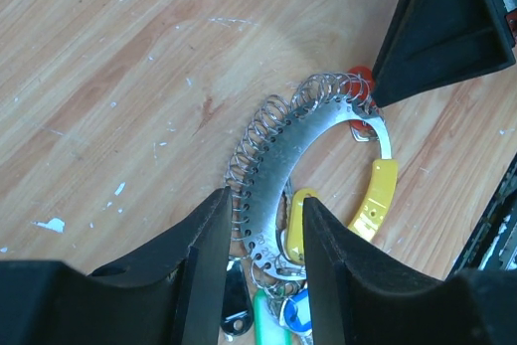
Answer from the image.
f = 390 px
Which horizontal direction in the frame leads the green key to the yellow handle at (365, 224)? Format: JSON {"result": "right"}
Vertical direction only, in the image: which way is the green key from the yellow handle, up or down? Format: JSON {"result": "down"}
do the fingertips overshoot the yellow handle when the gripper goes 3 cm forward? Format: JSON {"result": false}
